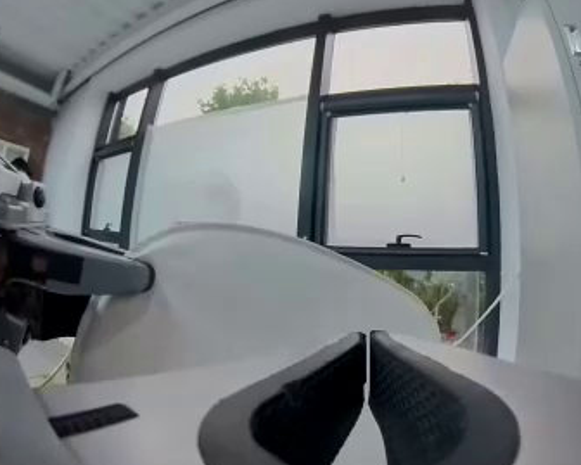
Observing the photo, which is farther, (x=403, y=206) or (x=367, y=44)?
(x=367, y=44)

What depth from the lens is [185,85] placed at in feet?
7.42

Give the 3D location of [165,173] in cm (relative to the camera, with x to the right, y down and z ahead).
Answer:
(-106.8, -46.7, 218.2)

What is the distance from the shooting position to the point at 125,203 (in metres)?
2.34

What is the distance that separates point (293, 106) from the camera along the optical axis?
5.285 feet

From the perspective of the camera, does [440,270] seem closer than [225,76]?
Yes

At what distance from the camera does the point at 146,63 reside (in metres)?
2.30

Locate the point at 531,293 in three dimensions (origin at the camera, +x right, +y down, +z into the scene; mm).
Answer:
(751, 224, 604)

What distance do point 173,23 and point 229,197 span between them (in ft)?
6.45

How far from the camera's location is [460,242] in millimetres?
1095

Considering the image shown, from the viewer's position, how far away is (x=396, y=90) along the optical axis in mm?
1242

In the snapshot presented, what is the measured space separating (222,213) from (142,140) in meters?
1.93

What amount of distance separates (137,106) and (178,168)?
1.24 m

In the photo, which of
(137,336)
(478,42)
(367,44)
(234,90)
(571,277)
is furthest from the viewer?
(234,90)

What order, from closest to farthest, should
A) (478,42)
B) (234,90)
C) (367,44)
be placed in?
(478,42), (367,44), (234,90)

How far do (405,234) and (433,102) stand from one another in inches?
29.23

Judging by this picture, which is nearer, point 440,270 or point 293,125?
point 440,270

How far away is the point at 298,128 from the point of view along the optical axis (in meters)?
1.57

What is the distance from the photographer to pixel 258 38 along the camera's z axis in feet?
6.03

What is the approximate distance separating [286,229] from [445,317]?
100.9cm

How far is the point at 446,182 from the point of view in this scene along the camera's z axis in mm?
1131

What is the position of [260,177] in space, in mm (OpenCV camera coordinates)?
(-199, -347, 1677)

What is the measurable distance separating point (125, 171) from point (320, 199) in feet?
6.87
